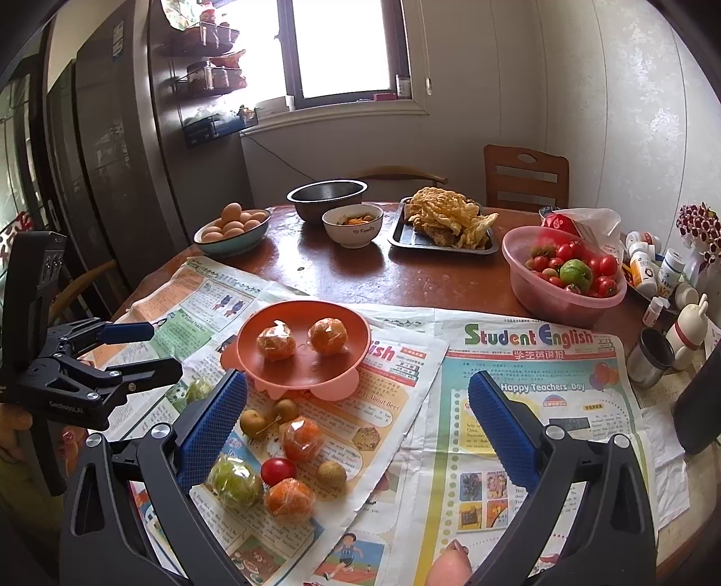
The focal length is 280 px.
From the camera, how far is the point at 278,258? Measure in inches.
20.3 inches

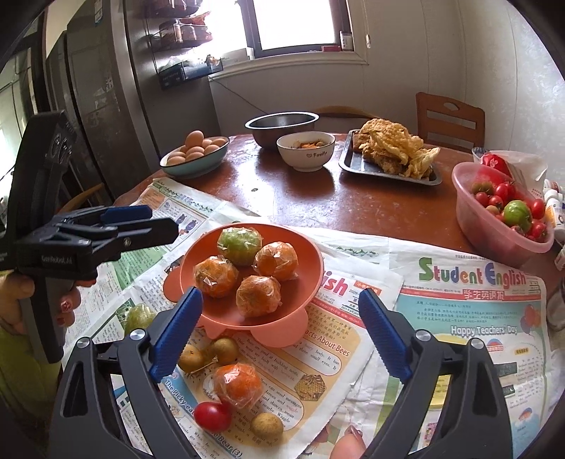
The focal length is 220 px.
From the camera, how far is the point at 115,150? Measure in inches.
29.5 inches

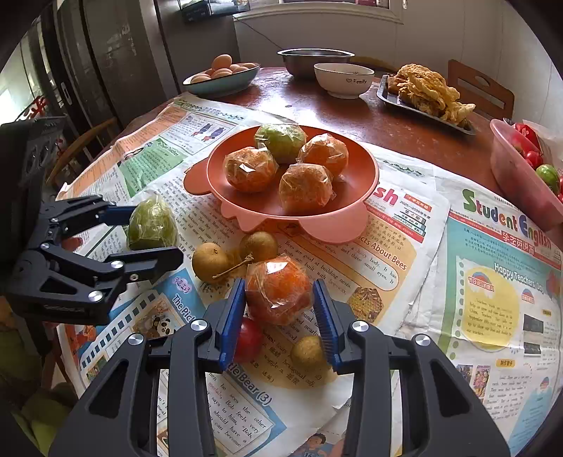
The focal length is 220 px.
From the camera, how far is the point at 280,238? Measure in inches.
6.5 inches

